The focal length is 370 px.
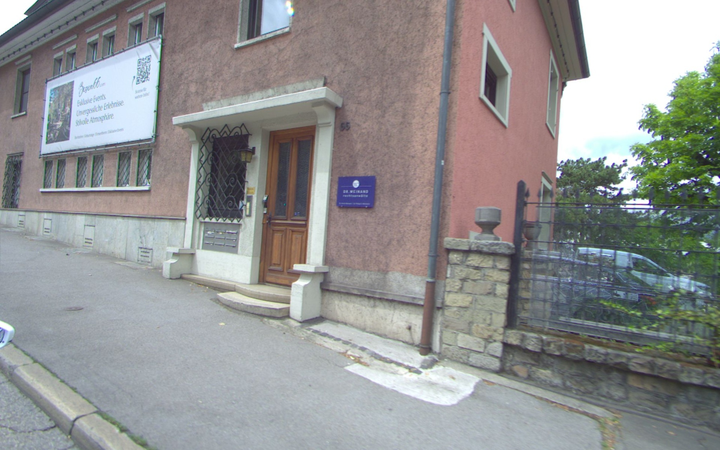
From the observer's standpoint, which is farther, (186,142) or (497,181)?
(186,142)

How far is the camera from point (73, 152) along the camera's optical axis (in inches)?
383

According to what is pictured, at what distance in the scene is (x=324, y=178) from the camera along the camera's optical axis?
17.5 feet

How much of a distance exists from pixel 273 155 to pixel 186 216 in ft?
7.60

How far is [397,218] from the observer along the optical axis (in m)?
4.73

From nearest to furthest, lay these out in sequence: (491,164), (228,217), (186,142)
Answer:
(491,164) → (228,217) → (186,142)

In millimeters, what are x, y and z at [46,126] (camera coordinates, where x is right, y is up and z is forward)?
(-9312, 3085, 10923)

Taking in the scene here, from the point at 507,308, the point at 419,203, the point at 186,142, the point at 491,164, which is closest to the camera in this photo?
the point at 507,308

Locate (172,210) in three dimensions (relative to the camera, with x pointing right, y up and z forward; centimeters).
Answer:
(-376, 47, 738)

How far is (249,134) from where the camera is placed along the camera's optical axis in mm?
6320

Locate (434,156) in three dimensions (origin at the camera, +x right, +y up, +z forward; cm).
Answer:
(89, 92, 450)

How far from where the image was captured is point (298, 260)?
578 cm

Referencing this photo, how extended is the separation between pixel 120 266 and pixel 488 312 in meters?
7.14

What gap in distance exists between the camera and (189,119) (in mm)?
6483

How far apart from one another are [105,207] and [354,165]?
7011 mm

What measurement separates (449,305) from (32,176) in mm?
13314

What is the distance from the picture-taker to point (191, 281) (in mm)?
6582

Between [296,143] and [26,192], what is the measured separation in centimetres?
1086

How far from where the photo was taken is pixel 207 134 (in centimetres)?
689

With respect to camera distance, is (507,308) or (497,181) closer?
(507,308)

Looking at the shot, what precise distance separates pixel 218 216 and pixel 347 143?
3069mm

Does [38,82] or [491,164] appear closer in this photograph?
[491,164]

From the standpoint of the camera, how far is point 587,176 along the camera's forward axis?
2747 centimetres
